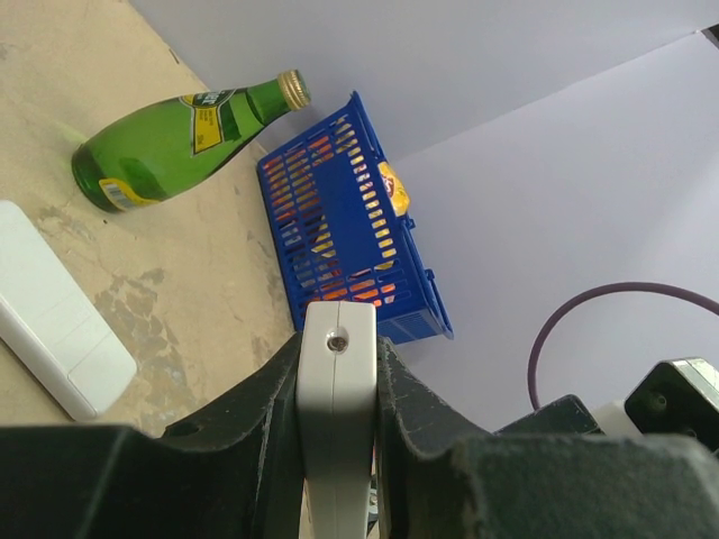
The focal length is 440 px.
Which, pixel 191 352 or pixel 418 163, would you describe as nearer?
pixel 191 352

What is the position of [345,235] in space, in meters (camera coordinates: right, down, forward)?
(-0.031, -0.056, 0.649)

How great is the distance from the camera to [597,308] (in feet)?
2.598

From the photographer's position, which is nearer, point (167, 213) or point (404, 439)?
point (404, 439)

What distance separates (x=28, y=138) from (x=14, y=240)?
0.103m

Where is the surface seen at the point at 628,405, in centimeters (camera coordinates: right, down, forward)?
(13.6, 6.9, 22.5)

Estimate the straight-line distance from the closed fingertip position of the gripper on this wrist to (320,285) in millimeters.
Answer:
505

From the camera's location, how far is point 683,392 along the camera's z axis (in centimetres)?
20.2

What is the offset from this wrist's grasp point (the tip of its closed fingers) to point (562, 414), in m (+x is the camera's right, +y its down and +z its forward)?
(0.106, 0.046, 0.068)

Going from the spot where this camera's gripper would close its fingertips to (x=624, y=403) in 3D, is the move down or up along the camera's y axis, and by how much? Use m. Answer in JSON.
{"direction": "down", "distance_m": 0.045}

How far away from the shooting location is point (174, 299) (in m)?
0.396

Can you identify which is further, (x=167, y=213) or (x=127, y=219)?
(x=167, y=213)

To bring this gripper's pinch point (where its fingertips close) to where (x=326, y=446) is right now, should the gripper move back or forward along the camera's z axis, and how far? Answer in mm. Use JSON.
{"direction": "back", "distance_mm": 34}

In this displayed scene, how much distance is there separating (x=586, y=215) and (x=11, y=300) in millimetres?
885

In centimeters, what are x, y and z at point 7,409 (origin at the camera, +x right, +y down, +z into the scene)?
(-18.6, 7.0, 22.4)

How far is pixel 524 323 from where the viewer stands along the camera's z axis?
82.5cm

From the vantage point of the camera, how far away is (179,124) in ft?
1.027

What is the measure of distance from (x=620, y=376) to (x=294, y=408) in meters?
0.801

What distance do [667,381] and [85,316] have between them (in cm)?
32.7

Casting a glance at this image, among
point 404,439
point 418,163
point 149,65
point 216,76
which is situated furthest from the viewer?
point 418,163

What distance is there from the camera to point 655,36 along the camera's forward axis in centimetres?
87.4

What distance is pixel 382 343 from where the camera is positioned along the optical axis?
0.439 ft

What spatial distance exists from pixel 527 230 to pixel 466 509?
908mm

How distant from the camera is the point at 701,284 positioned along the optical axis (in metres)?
0.748

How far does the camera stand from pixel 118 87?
1.422 feet

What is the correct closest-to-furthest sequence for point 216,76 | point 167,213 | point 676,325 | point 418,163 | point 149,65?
point 167,213
point 149,65
point 216,76
point 676,325
point 418,163

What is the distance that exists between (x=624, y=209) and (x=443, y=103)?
0.405 m
